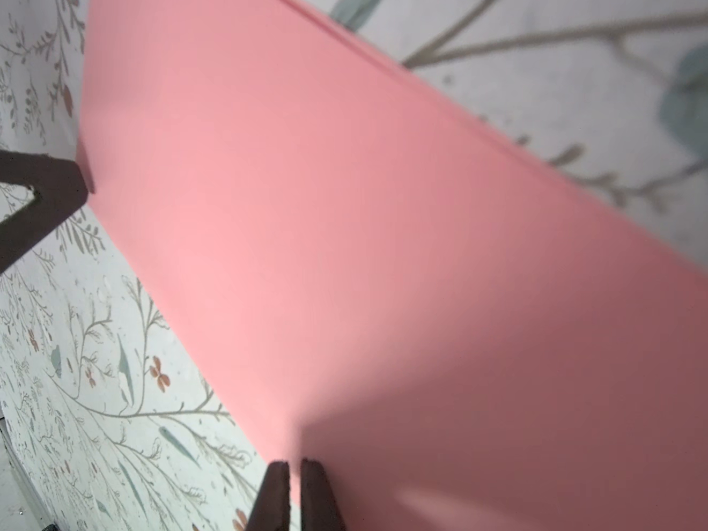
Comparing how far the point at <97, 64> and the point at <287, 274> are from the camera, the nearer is the point at <287, 274>.
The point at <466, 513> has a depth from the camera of 0.07 m.
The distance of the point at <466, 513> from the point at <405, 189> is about 0.06 m.
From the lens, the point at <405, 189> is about 0.07 m away.
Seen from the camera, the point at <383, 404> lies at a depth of 0.08 m.
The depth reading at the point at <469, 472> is 0.07 m.
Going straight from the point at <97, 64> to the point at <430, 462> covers 0.15 m.
